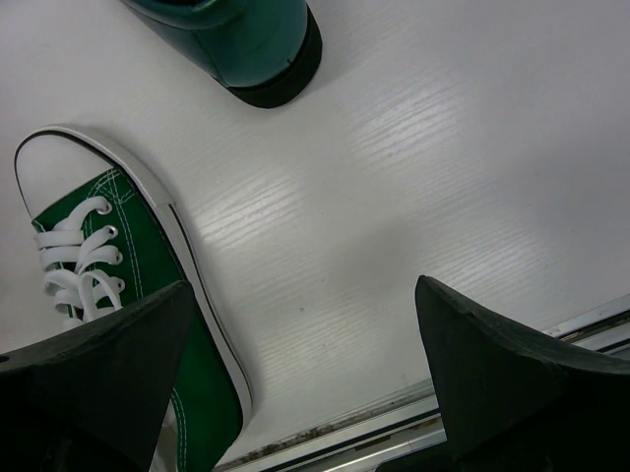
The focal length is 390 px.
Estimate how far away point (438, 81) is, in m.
0.249
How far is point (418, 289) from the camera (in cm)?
14.7
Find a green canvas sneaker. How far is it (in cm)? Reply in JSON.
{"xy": [112, 241], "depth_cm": 25.0}
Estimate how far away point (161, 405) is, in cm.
11.9
